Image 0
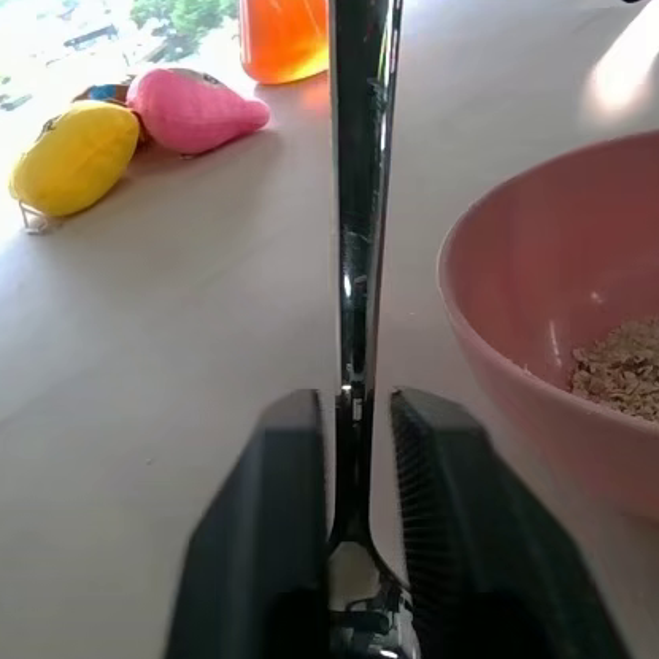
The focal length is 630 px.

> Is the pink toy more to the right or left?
left
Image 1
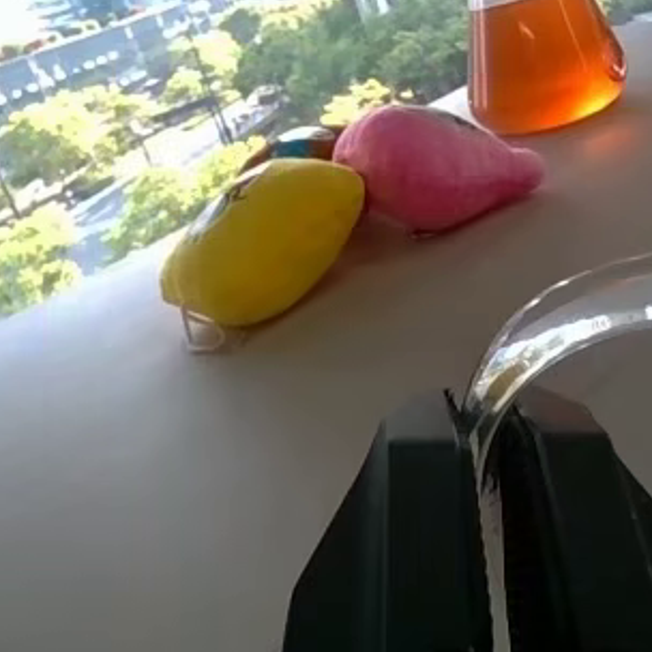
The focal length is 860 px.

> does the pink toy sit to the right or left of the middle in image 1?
right
